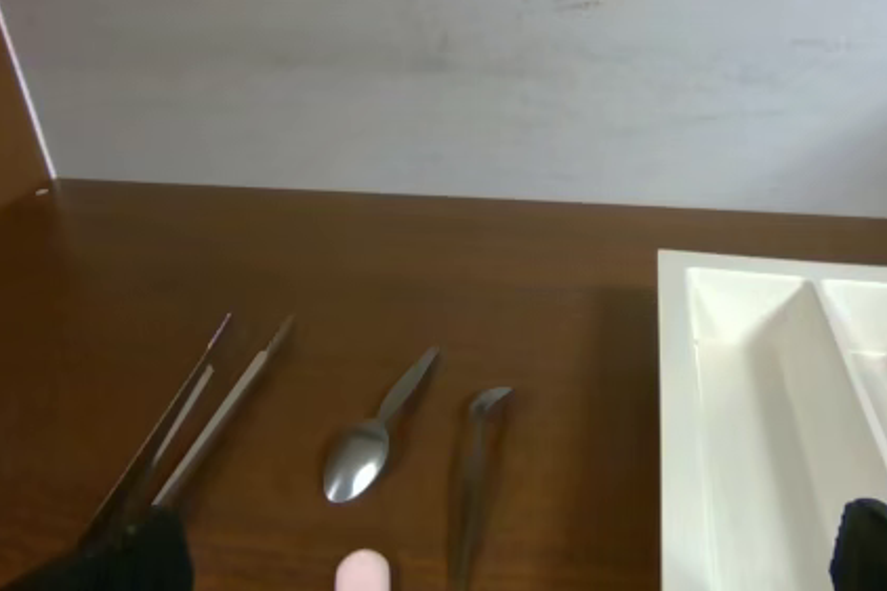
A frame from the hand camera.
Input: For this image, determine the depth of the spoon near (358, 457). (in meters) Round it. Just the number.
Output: 0.33
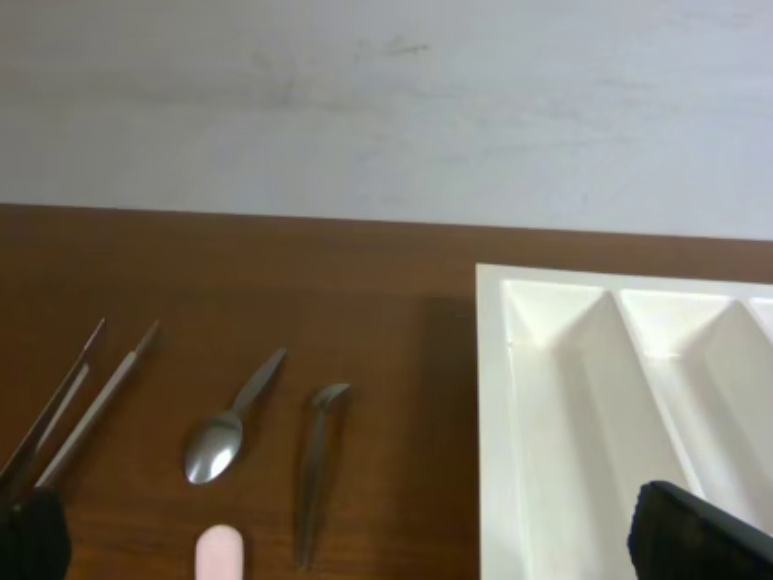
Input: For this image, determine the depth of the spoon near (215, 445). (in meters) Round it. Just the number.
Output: 0.34
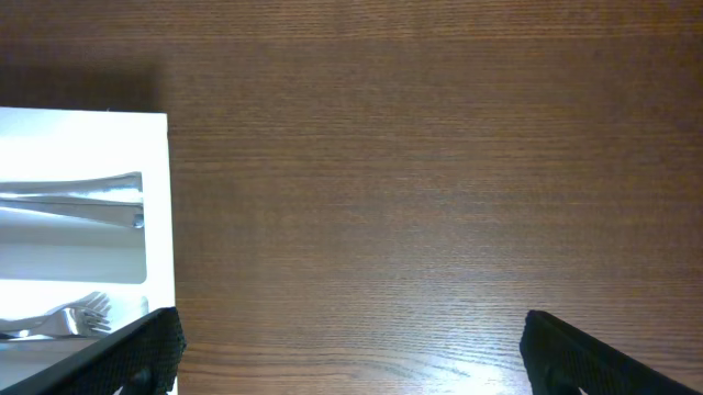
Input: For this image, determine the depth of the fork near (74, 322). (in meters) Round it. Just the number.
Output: 0.29
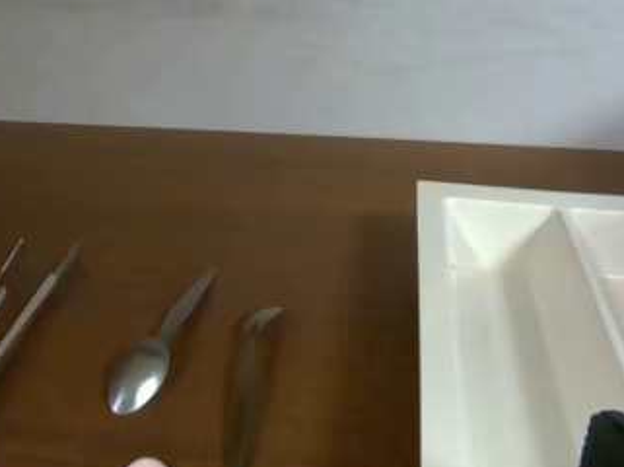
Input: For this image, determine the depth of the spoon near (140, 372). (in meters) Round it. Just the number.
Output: 0.34
